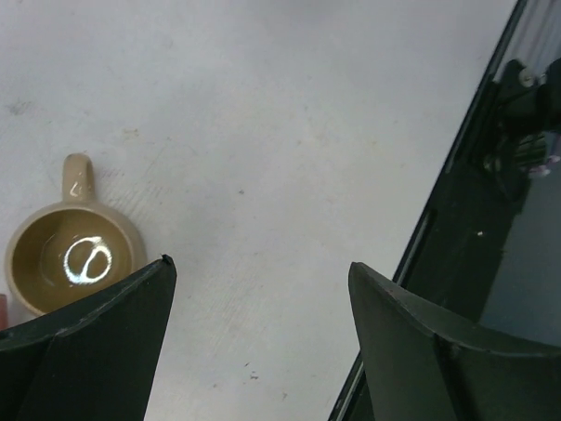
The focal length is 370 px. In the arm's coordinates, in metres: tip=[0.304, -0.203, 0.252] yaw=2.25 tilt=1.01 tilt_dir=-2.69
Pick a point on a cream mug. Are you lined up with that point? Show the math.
Cream mug: pixel (76, 246)
Spot straight below the gripper: (190, 260)
Gap right in the image: about -0.105 m
Gap up in the image: about 0.012 m
Image right, in the arm's axes = (cos(yaw), sin(yaw)) = (cos(2.25), sin(2.25)) = (-0.628, 0.778)
Image up, in the arm's axes = (-sin(yaw), cos(yaw)) = (-0.778, -0.628)
Move = gap right * image right + gap up * image up = -0.105 * (-0.628, 0.778) + 0.012 * (-0.778, -0.628) = (0.057, -0.089) m
Target = tip + move = (0.304, -0.203) + (0.057, -0.089) = (0.361, -0.292) m
Distance to move = sqrt(0.057^2 + (-0.089)^2) = 0.106 m
Lined up (within 0.02 m)? 0.106 >= 0.02, so no
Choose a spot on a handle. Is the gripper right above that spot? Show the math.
Handle: pixel (79, 177)
Spot straight below the gripper: (190, 260)
Gap right in the image: about -0.095 m
Gap up in the image: about 0.064 m
Image right, in the arm's axes = (cos(yaw), sin(yaw)) = (cos(2.25), sin(2.25)) = (-0.628, 0.778)
Image up, in the arm's axes = (-sin(yaw), cos(yaw)) = (-0.778, -0.628)
Move = gap right * image right + gap up * image up = -0.095 * (-0.628, 0.778) + 0.064 * (-0.778, -0.628) = (0.010, -0.114) m
Target = tip + move = (0.304, -0.203) + (0.010, -0.114) = (0.314, -0.317) m
Distance to move = sqrt(0.010^2 + (-0.114)^2) = 0.114 m
Lined up (within 0.02 m)? 0.114 >= 0.02, so no
